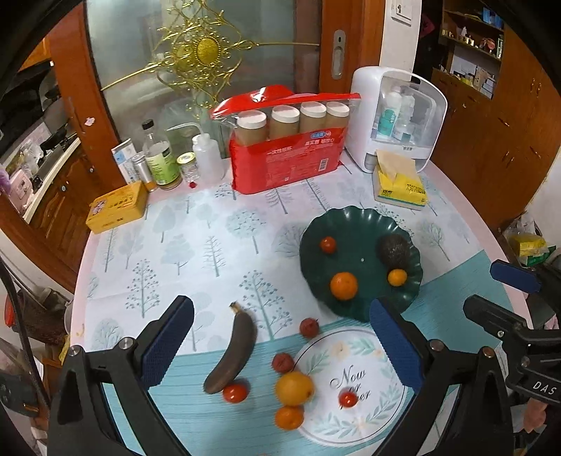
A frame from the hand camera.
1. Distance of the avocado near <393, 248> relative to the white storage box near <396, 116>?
Just about 392 millimeters.
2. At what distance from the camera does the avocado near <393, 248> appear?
Estimated at 336 millimeters.
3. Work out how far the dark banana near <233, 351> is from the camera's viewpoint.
267 millimeters.
